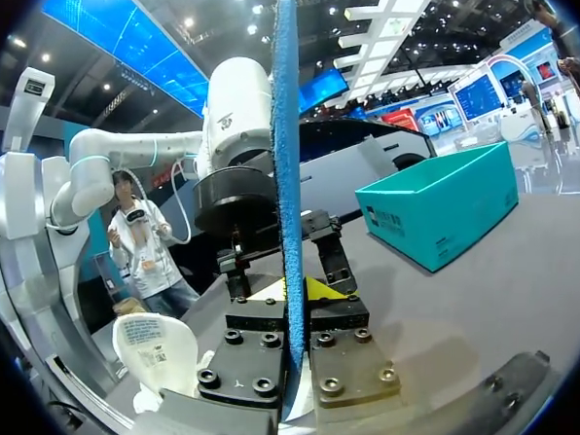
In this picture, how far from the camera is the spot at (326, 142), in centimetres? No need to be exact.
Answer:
247 centimetres.
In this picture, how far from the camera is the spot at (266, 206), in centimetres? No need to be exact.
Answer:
16 centimetres.
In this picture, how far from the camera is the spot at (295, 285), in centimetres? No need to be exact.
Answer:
7 centimetres.
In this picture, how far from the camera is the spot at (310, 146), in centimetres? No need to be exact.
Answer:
250 centimetres.
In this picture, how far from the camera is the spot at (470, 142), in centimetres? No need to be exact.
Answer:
389 centimetres.
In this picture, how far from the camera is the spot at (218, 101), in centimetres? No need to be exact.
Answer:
22 centimetres.
